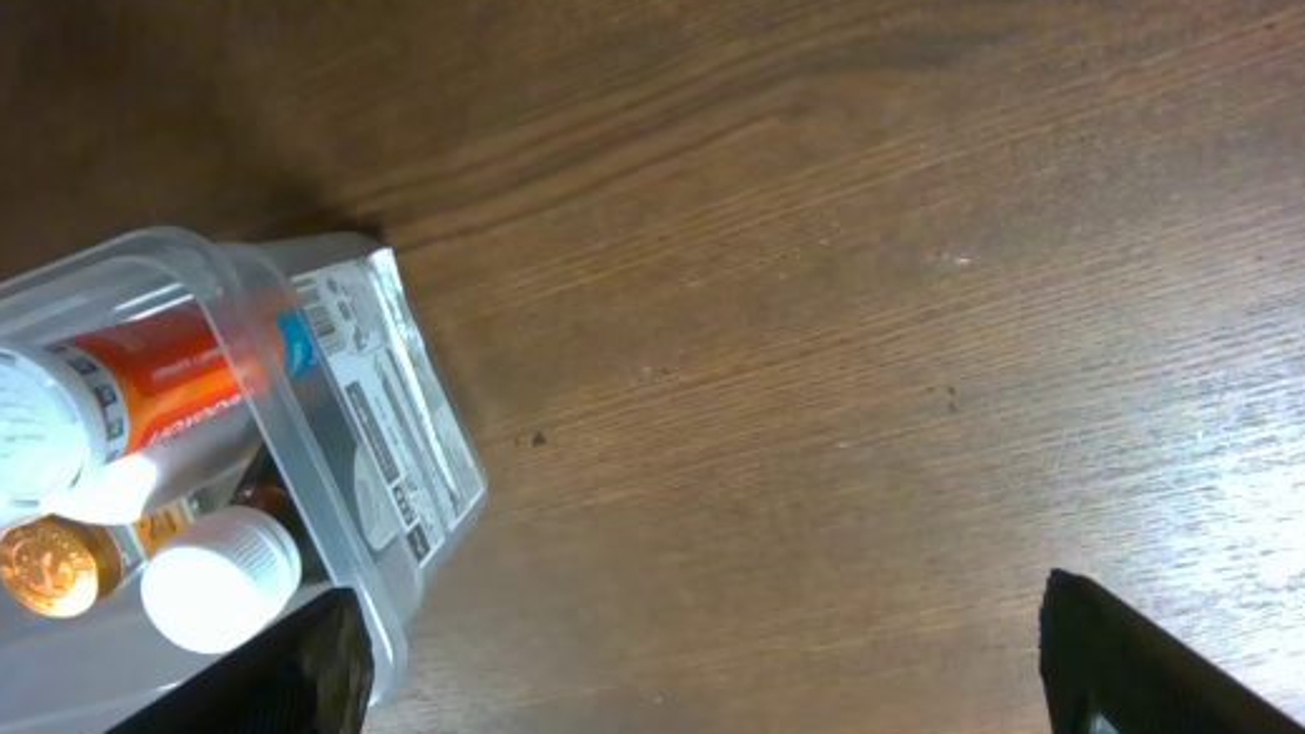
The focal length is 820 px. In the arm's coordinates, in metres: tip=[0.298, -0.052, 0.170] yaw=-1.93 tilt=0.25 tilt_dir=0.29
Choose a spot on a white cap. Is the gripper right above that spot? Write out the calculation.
White cap: pixel (222, 574)
Going straight down, the gripper lands at: (759, 317)
Gap right in the picture ~ -0.115 m
Gap up in the picture ~ -0.041 m
Picture right, in the arm's axes = (cos(yaw), sin(yaw)) = (cos(-1.93), sin(-1.93)) = (-0.352, -0.936)
Picture up, in the arm's axes = (-sin(yaw), cos(yaw)) = (0.936, -0.352)
Move = gap right * picture right + gap up * picture up = -0.115 * (-0.352, -0.936) + (-0.041) * (0.936, -0.352) = (0.002, 0.122) m
New position = tip + move = (0.298, -0.052) + (0.002, 0.122) = (0.300, 0.070) m
Length of the move = sqrt(0.002**2 + 0.122**2) = 0.122 m
Lined up (within 0.02 m)? 0.122 >= 0.02, so no
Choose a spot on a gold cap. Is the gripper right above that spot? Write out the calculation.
Gold cap: pixel (56, 551)
Going straight down, the gripper lands at: (759, 317)
Gap right in the picture ~ -0.227 m
Gap up in the picture ~ -0.077 m
Picture right, in the arm's axes = (cos(yaw), sin(yaw)) = (cos(-1.93), sin(-1.93)) = (-0.352, -0.936)
Picture up, in the arm's axes = (-sin(yaw), cos(yaw)) = (0.936, -0.352)
Move = gap right * picture right + gap up * picture up = -0.227 * (-0.352, -0.936) + (-0.077) * (0.936, -0.352) = (0.008, 0.240) m
New position = tip + move = (0.298, -0.052) + (0.008, 0.240) = (0.306, 0.188) m
Length of the move = sqrt(0.008**2 + 0.240**2) = 0.240 m
Lined up (within 0.02 m)? 0.240 >= 0.02, so no
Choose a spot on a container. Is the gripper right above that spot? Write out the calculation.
Container: pixel (6, 684)
Going straight down, the gripper lands at: (759, 317)
Gap right in the picture ~ -0.336 m
Gap up in the picture ~ -0.184 m
Picture right, in the arm's axes = (cos(yaw), sin(yaw)) = (cos(-1.93), sin(-1.93)) = (-0.352, -0.936)
Picture up, in the arm's axes = (-sin(yaw), cos(yaw)) = (0.936, -0.352)
Move = gap right * picture right + gap up * picture up = -0.336 * (-0.352, -0.936) + (-0.184) * (0.936, -0.352) = (-0.054, 0.379) m
New position = tip + move = (0.298, -0.052) + (-0.054, 0.379) = (0.244, 0.327) m
Length of the move = sqrt((-0.054)**2 + 0.379**2) = 0.383 m
Lined up (within 0.02 m)? 0.383 >= 0.02, so no
